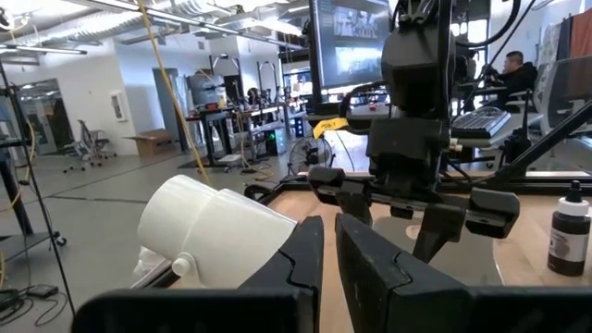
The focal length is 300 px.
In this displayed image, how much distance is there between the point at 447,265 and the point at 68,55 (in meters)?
7.378

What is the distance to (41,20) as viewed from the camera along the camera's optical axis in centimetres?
493.4

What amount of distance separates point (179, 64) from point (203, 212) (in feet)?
19.747

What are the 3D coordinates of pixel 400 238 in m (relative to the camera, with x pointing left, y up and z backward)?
(-0.140, -0.093, -0.409)

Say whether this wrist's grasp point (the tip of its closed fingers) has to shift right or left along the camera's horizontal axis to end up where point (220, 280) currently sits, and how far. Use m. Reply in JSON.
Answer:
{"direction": "left", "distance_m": 0.087}

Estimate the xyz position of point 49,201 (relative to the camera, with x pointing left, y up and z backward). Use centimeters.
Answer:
(352.5, -44.3, -420.2)

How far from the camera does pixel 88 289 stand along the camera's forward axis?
2026 mm

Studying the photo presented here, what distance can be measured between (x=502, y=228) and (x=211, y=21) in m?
5.985

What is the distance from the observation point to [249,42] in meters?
5.487

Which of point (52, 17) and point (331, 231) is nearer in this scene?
point (331, 231)

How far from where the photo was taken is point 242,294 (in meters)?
0.036

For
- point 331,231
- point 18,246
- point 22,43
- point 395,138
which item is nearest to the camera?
point 395,138

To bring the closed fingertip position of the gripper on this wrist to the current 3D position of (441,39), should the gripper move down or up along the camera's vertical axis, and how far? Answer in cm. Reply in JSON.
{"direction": "up", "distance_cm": 12.5}

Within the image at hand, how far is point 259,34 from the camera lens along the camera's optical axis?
5406mm

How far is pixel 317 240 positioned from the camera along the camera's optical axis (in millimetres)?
83

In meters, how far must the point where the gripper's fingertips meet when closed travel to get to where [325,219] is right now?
0.525

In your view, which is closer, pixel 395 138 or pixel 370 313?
pixel 370 313

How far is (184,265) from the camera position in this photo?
28.6 cm

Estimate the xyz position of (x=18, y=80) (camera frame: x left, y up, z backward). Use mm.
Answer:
(5323, 1714, -5663)

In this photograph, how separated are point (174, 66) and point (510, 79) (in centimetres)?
526.3

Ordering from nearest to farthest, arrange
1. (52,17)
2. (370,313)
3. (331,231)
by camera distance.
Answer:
(370,313), (331,231), (52,17)

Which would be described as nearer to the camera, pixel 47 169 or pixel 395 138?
pixel 395 138

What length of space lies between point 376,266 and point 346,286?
0.029m

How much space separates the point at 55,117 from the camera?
19.352ft

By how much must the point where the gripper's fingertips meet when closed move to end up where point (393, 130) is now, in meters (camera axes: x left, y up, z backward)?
(-0.067, 0.051, -0.133)

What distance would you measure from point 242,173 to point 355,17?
3.295 metres

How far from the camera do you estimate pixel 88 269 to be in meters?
2.276
